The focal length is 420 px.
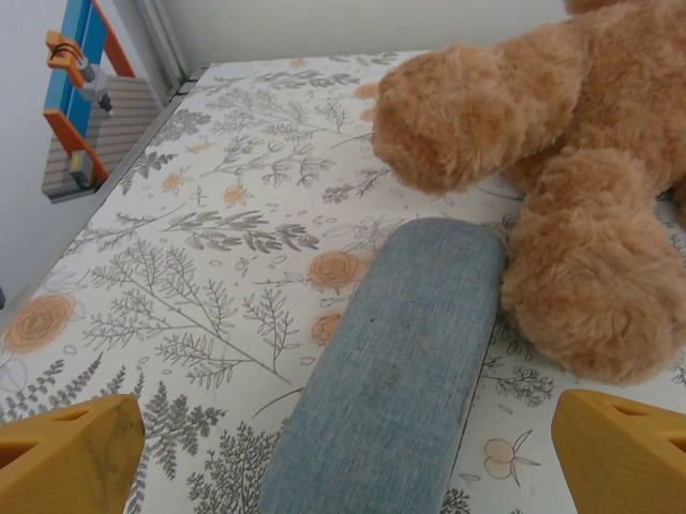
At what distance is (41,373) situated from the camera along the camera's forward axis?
22.3 centimetres

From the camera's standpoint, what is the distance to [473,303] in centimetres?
17.2

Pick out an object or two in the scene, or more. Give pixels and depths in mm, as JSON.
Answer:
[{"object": "blue-grey fabric case", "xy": [397, 353], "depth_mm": 161}]

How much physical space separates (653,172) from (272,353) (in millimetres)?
205

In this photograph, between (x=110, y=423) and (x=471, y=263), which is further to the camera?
(x=471, y=263)

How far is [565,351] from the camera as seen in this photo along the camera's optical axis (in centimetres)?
15.2

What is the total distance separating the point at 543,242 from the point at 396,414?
8.6cm

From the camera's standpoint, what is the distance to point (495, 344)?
198 millimetres

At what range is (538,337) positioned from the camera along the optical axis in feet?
0.528

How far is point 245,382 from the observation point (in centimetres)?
20.4

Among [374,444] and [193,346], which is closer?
[374,444]

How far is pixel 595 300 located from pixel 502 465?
0.245 feet

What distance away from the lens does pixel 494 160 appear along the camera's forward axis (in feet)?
0.577

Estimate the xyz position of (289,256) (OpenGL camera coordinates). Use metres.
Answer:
(-0.029, 0.000, -0.255)

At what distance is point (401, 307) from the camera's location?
17.4 centimetres

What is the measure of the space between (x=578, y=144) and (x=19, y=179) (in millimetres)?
399

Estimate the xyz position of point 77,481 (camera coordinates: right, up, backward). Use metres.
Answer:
(-0.047, -0.040, -0.074)

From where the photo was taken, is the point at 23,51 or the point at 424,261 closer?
the point at 424,261
